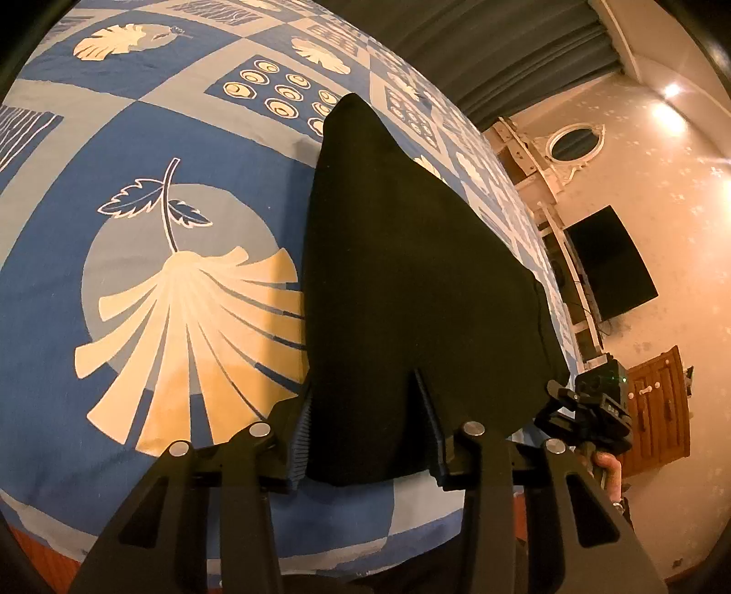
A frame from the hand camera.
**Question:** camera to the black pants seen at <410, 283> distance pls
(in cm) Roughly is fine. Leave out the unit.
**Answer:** 14

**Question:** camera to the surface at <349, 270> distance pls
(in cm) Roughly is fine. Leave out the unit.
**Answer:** 12

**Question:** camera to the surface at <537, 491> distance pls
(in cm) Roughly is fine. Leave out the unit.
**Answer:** 6

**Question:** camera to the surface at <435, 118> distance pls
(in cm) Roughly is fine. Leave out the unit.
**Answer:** 64

